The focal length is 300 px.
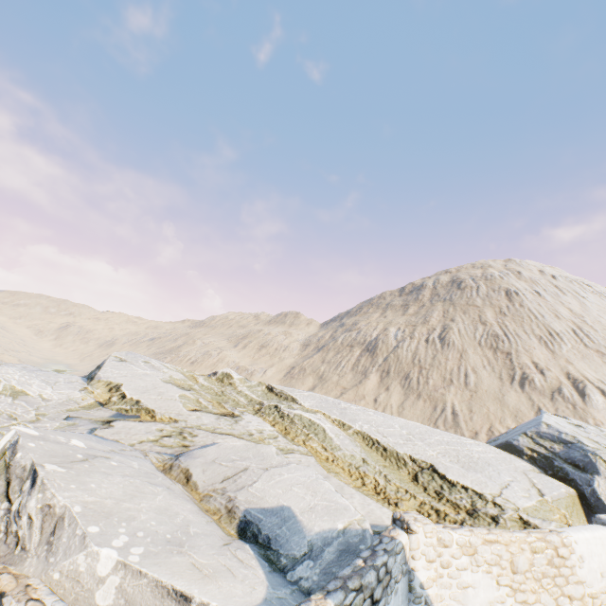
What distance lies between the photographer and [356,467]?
36.4ft

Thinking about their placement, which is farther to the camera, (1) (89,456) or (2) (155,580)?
(1) (89,456)

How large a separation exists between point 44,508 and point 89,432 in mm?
5493

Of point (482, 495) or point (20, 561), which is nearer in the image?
point (20, 561)

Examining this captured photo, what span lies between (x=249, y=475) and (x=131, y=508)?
2.63 metres

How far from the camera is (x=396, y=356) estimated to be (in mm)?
56062

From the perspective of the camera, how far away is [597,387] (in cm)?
3847

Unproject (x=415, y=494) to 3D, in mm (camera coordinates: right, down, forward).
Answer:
(3880, 6630, 10477)

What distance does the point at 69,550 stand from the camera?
394cm

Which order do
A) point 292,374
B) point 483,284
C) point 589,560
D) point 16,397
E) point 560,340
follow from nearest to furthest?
1. point 589,560
2. point 16,397
3. point 560,340
4. point 292,374
5. point 483,284

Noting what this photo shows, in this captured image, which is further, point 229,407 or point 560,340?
point 560,340

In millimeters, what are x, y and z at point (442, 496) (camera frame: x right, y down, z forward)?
(4822, 6685, 10461)

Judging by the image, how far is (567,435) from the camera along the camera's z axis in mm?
14539

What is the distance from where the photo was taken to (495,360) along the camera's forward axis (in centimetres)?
4819

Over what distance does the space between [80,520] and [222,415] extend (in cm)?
756

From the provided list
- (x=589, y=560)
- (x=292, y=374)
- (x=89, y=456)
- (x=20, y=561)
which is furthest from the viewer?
(x=292, y=374)

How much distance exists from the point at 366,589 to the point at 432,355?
53.5 meters

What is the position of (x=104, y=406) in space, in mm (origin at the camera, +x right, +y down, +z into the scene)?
(-7437, 3887, 11359)

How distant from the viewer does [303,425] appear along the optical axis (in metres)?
12.4

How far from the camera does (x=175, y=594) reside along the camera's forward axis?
3.96 meters

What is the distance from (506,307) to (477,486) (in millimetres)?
61307

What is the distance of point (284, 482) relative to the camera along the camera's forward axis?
6.81 meters

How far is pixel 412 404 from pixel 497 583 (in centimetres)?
3975
